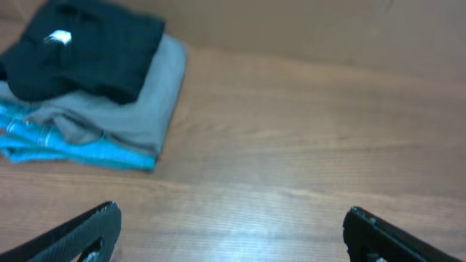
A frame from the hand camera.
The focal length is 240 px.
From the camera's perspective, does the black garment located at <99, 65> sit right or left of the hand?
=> left
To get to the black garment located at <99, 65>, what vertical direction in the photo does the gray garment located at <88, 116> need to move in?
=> up
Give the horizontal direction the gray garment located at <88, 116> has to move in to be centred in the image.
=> right
